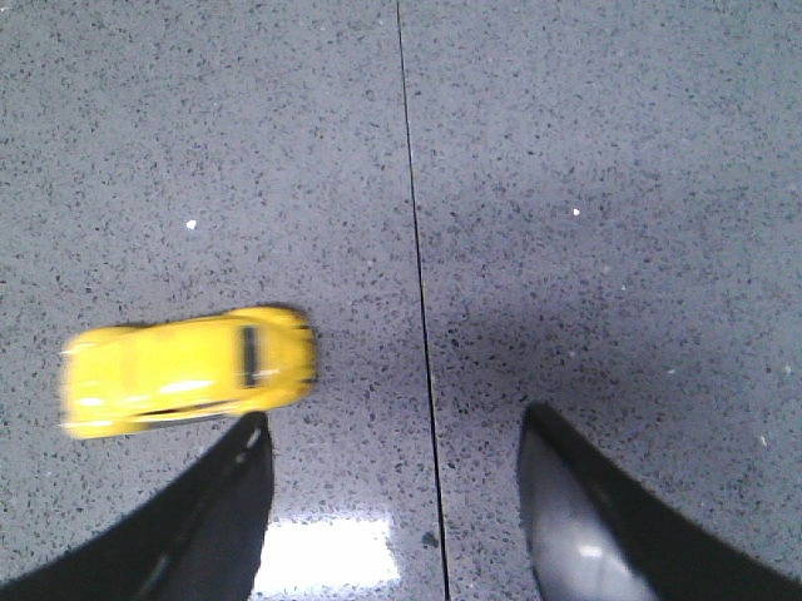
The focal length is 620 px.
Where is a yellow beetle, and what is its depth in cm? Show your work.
Pixel: (238, 362)
Endpoints: (179, 322), (193, 419)
Size in the image = √((193 - 179)² + (419 - 322)²) = 98 px
Actual size ≈ 4.2 cm
Distance from the camera = focal length · actual size / size in the image = 620 · 4.2 / 98 = 26.6 cm
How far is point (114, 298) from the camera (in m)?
0.296
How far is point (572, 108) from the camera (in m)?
0.312
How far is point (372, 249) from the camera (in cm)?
29.9
